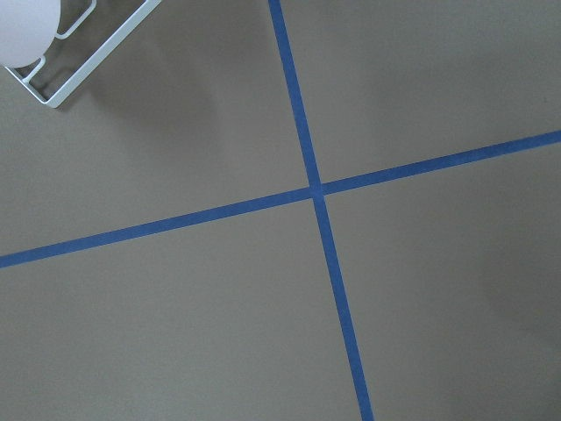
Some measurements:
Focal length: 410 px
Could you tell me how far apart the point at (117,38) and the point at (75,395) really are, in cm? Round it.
31 cm
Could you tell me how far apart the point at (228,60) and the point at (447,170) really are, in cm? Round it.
21 cm
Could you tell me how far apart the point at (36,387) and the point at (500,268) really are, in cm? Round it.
41 cm
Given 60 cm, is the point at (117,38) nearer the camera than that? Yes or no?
yes
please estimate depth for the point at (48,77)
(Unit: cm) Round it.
35 cm
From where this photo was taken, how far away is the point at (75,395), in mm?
355 mm
